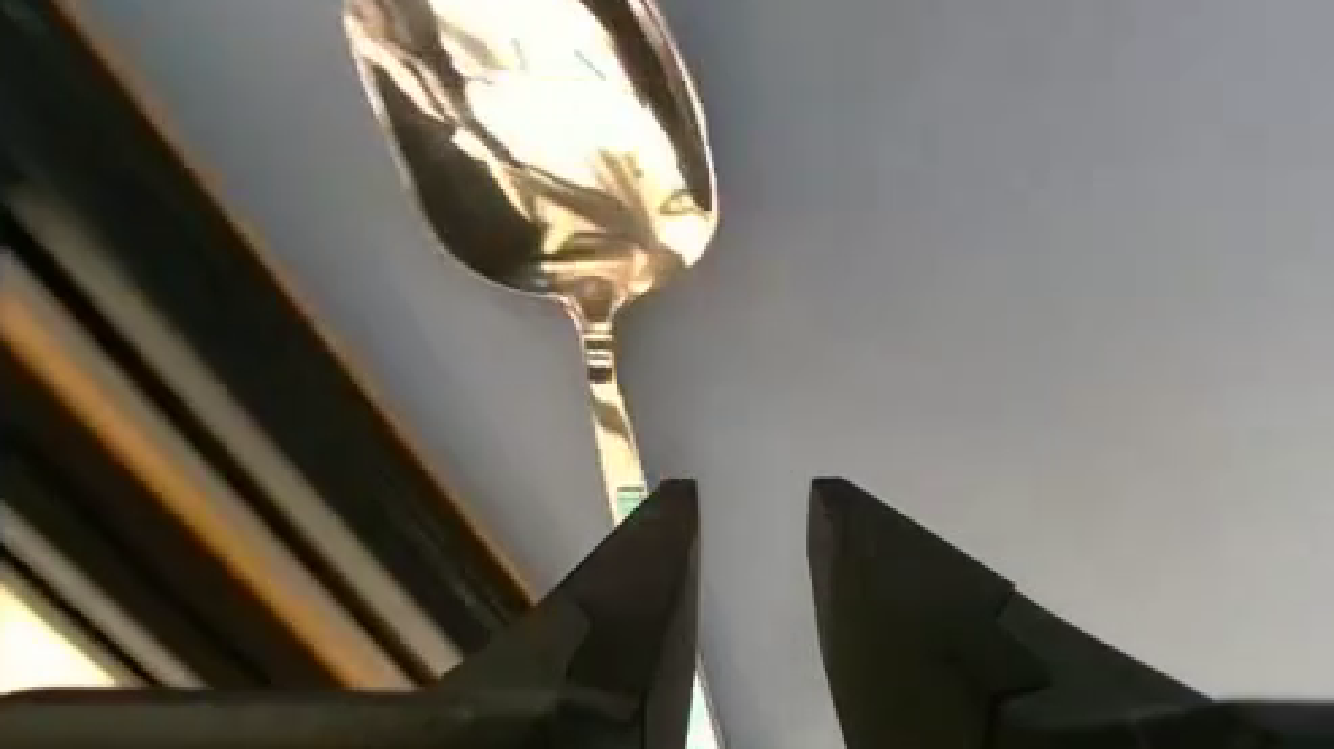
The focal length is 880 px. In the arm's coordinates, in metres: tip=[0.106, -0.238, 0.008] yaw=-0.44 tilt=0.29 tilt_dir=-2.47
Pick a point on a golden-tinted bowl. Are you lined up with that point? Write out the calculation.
Golden-tinted bowl: pixel (531, 95)
Going straight down, the gripper lands at: (753, 455)
Offset right in the image ≈ -0.025 m
Offset up in the image ≈ 0.049 m
Image right, in the arm's axes = (cos(yaw), sin(yaw)) = (cos(-0.44), sin(-0.44)) = (0.905, -0.426)
Image up, in the arm's axes = (-sin(yaw), cos(yaw)) = (0.426, 0.905)
Move = offset right × image right + offset up × image up = -0.025 × (0.905, -0.426) + 0.049 × (0.426, 0.905) = (-0.002, 0.055) m
Goal = tip + move = (0.106, -0.238) + (-0.002, 0.055) = (0.104, -0.183) m
Length of the move = √((-0.002)² + 0.055²) = 0.055 m
Lined up (within 0.02 m)? 0.055 ≥ 0.02, so no
